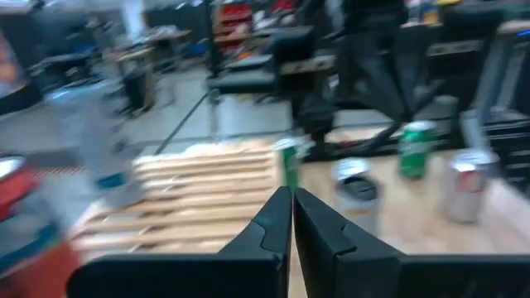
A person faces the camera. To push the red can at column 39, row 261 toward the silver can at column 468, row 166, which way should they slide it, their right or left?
left
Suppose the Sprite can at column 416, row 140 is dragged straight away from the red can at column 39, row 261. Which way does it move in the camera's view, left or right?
right
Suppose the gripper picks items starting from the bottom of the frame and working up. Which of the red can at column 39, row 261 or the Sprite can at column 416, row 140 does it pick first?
the red can
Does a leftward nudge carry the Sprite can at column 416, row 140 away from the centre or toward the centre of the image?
toward the centre
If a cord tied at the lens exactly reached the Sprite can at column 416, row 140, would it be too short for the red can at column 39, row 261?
no
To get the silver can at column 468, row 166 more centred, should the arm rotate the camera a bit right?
yes
